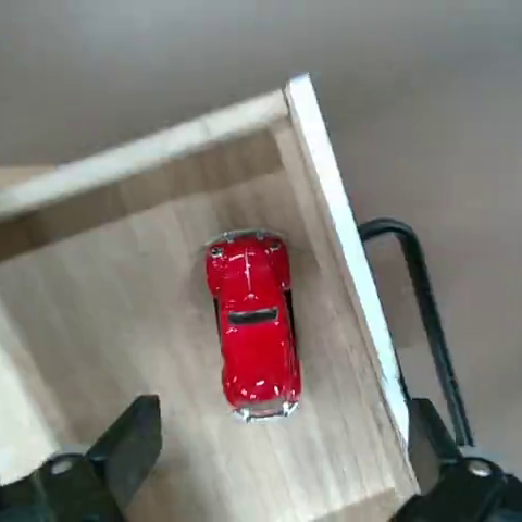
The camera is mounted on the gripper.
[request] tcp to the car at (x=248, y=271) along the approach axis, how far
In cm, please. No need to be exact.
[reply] 7
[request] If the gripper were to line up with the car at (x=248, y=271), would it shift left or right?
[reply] left
